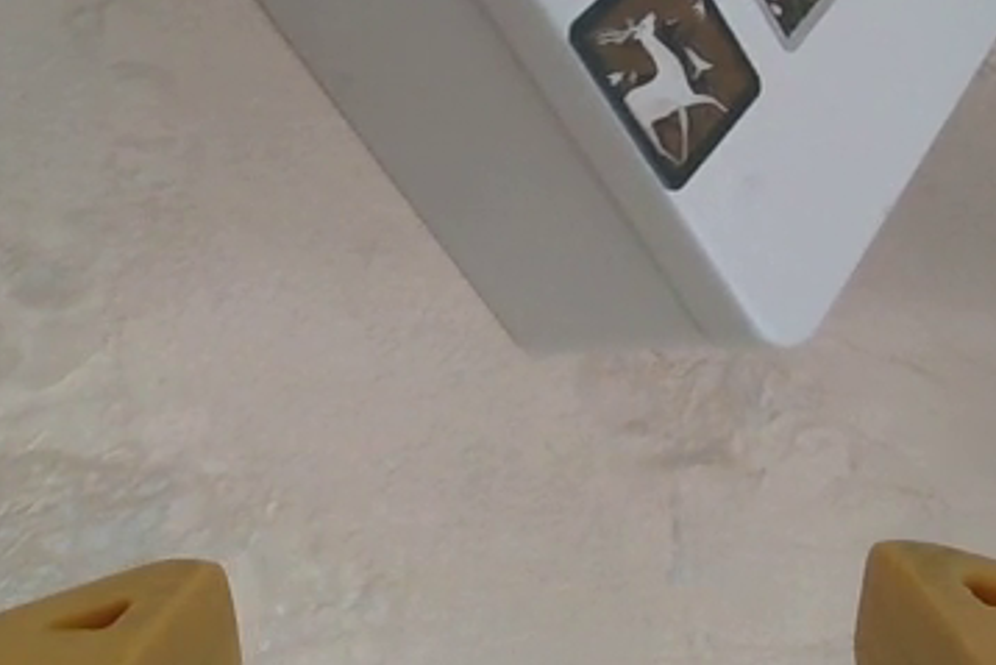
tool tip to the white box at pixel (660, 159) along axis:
12.3 centimeters
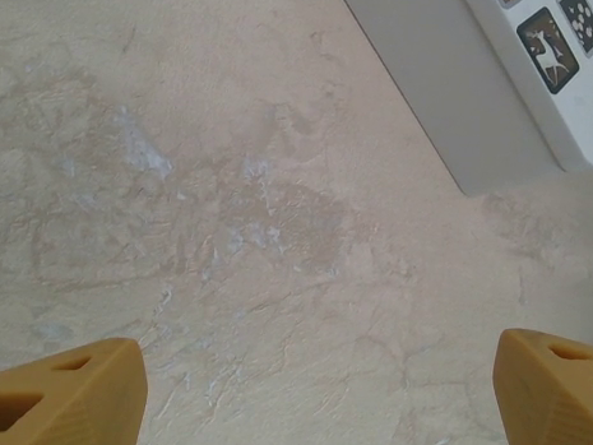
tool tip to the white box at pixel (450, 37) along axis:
20.2 centimeters
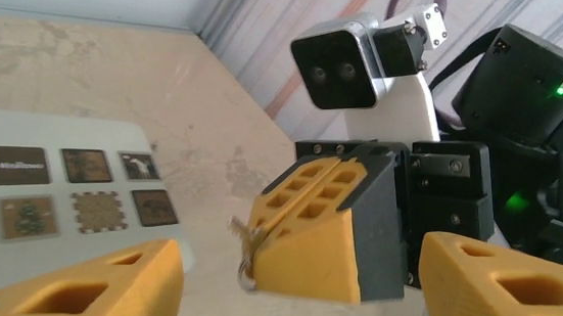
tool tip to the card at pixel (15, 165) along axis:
18.8 centimeters
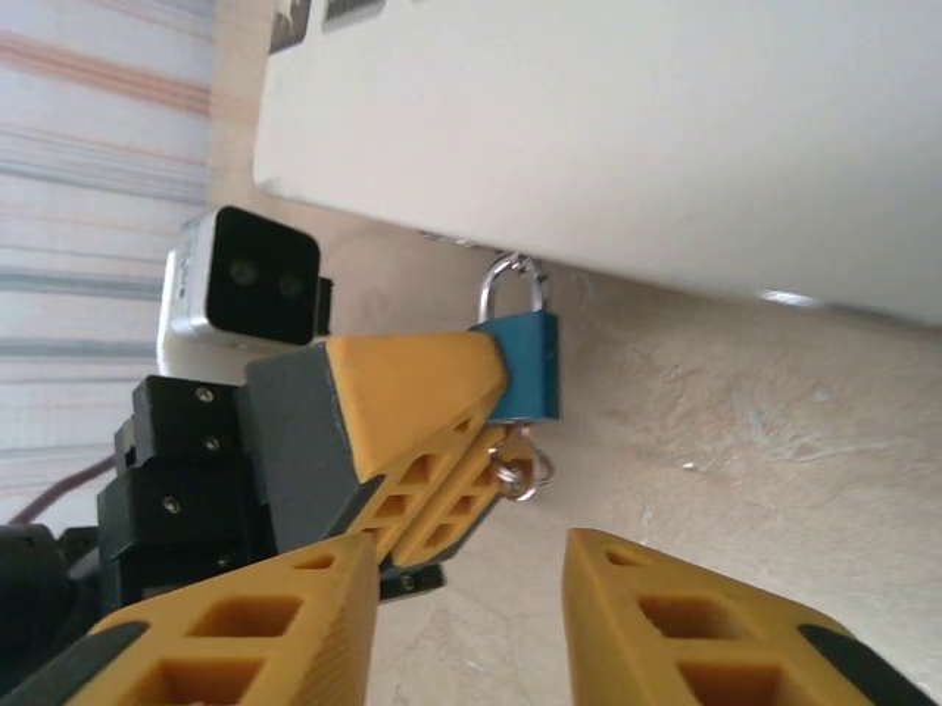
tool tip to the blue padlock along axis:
4.8 centimeters
